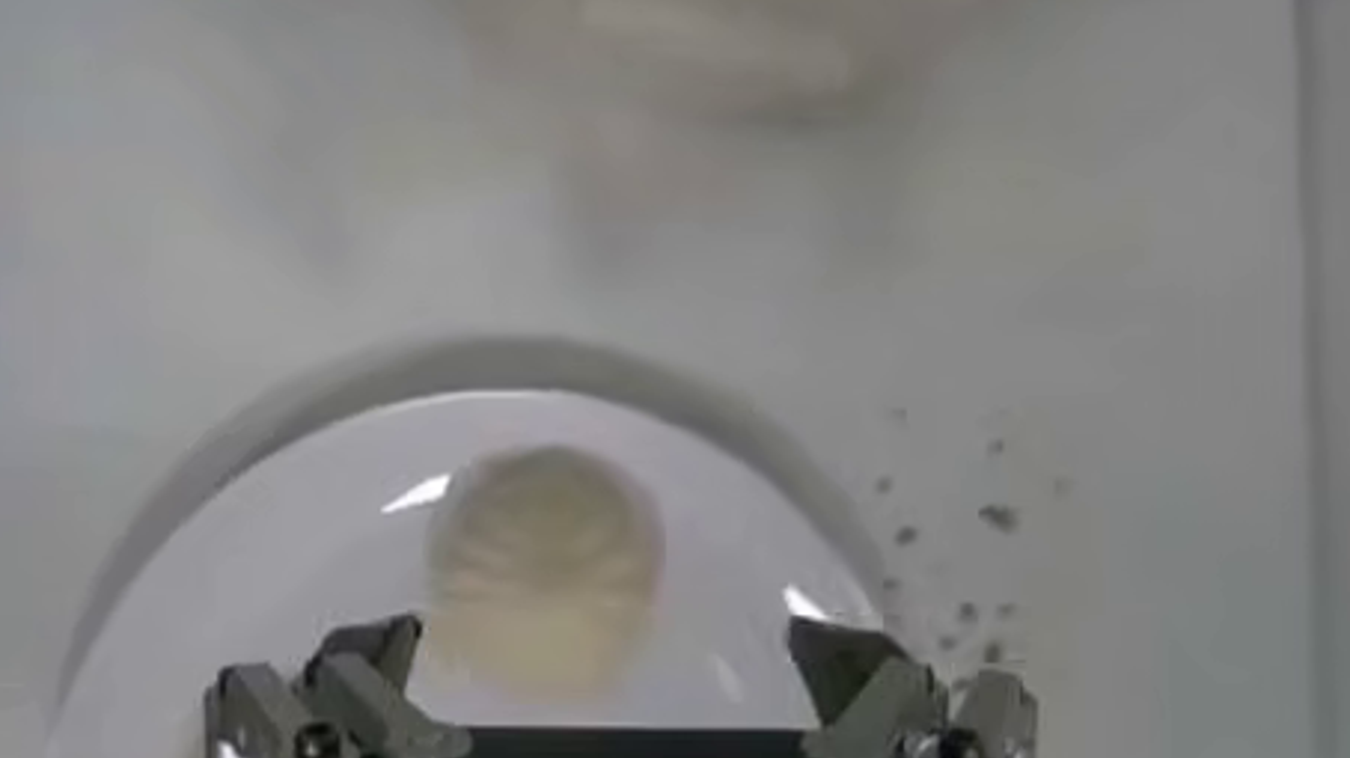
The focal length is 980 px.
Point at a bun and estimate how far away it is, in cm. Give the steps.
Pixel: (548, 566)
Edges: (545, 447), (545, 700)
Apparent size = 700 - 447 = 253 px
Physical size ~ 8.9 cm
Distance from the camera = focal length * physical size / apparent size = 980 * 8.9 / 253 = 34.5 cm
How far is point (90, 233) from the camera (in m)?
0.34
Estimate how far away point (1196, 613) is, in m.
0.37
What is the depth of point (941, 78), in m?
0.39
